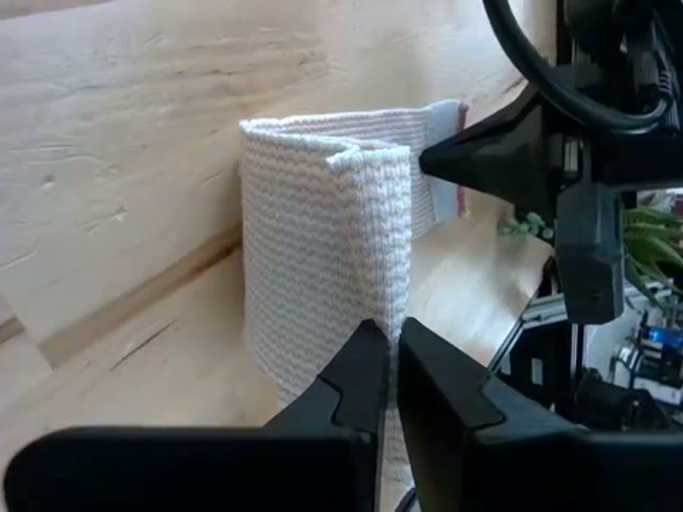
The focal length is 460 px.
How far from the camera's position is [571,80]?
0.713 ft

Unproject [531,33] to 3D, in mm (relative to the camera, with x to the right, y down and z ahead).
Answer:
(152, -178, 364)

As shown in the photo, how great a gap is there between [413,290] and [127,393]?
0.579 ft

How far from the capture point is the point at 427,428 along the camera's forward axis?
76mm

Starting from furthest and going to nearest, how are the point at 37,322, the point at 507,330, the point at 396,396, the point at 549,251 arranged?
the point at 549,251, the point at 507,330, the point at 37,322, the point at 396,396

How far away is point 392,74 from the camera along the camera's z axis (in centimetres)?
23.4

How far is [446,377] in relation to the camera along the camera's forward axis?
2.84 inches

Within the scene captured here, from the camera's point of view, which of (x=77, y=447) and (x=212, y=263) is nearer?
(x=77, y=447)

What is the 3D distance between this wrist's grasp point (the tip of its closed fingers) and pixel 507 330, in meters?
0.355

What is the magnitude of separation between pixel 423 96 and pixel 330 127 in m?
0.090

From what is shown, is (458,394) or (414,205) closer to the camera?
(458,394)

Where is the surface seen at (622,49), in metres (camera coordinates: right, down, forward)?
(0.102, -0.075, 0.164)

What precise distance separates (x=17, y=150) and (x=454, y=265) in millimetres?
261

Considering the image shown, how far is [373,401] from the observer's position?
65 mm

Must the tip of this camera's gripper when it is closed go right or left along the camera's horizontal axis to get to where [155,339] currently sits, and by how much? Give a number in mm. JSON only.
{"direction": "left", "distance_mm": 75}

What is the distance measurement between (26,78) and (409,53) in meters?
0.180

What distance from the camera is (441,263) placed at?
1.006 ft

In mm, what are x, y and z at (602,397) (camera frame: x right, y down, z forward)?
(352, 191, 609)

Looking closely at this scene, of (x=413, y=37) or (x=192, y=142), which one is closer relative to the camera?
(x=192, y=142)

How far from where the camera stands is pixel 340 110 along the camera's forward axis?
209 millimetres

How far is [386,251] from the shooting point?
9.7 cm

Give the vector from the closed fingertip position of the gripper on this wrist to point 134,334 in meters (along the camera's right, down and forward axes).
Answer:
(-0.079, 0.006, 0.041)

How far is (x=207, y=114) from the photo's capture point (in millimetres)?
158

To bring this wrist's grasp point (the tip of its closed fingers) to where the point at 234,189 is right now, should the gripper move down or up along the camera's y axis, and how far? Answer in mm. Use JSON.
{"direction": "up", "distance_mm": 44}

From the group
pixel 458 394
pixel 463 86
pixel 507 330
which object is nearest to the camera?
pixel 458 394

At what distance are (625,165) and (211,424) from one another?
0.203m

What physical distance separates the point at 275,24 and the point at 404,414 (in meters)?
0.150
